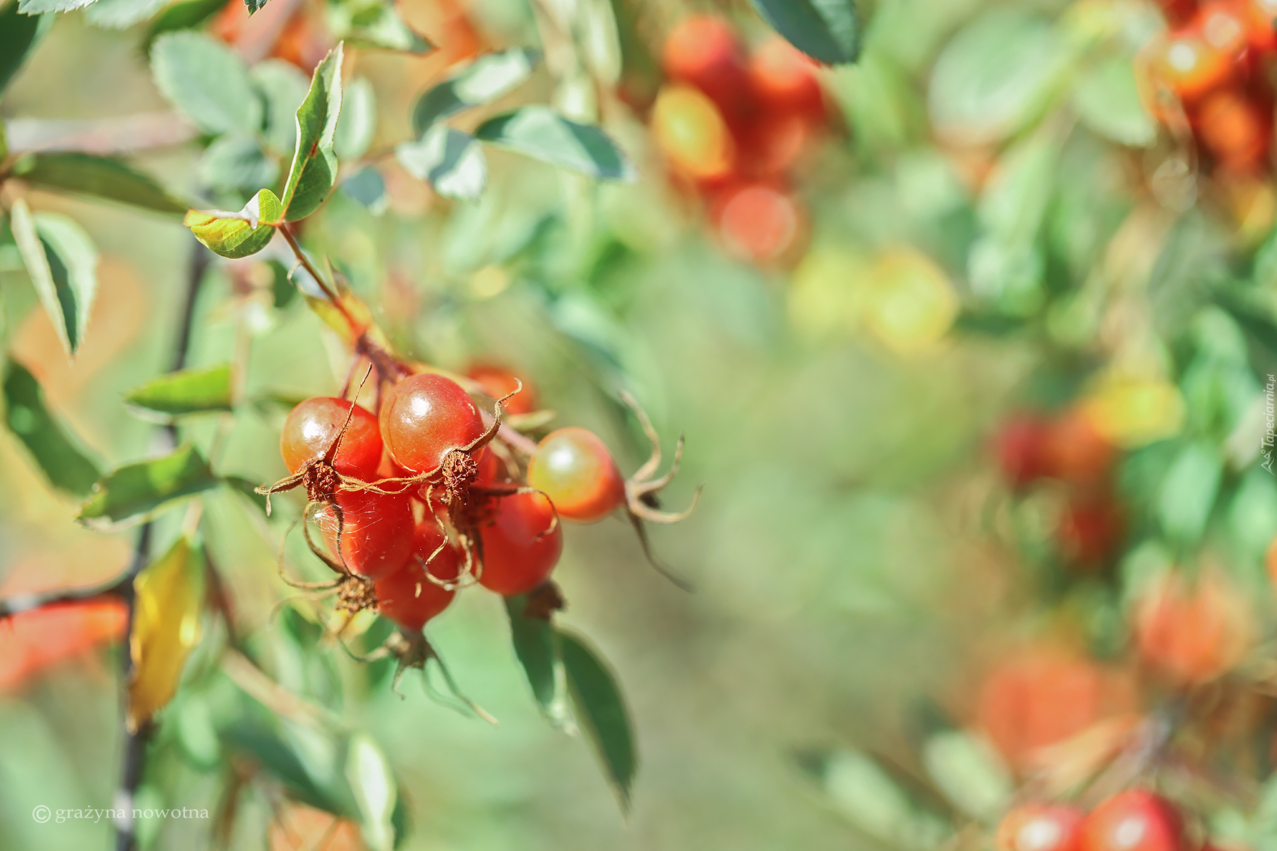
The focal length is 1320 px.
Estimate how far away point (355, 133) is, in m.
0.185
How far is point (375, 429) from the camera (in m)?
0.141
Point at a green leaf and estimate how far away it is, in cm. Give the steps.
Position in the image: (315, 141)
Edge pixels: (299, 218), (337, 42)
Size in pixels = √((337 - 299)² + (218 - 42)²) = 180 px
Actual size ≈ 1.9 cm
Distance from the camera = focal length × actual size / size in pixels = 1320 × 1.9 / 180 = 13.9 cm
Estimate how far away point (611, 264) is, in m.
0.249
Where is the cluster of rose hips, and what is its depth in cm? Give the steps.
Position in the image: (446, 494)
Edge pixels: (266, 490), (683, 513)
Size in pixels = √((683 - 266)² + (513 - 490)²) = 418 px
Actual size ≈ 4.5 cm
Distance from the camera = focal length × actual size / size in pixels = 1320 × 4.5 / 418 = 14.2 cm
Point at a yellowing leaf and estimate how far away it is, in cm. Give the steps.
Position in the image: (164, 626)
Edge pixels: (136, 729), (184, 537)
Size in pixels = √((184 - 136)² + (729 - 537)²) = 198 px
Actual size ≈ 2.6 cm
Distance from the camera = focal length × actual size / size in pixels = 1320 × 2.6 / 198 = 17.3 cm
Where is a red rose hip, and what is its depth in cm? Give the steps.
Position in the image: (414, 582)
Edge pixels: (397, 623), (442, 533)
Size in pixels = √((442 - 397)² + (623 - 533)²) = 101 px
Actual size ≈ 1.1 cm
Distance from the camera = focal length × actual size / size in pixels = 1320 × 1.1 / 101 = 14.4 cm
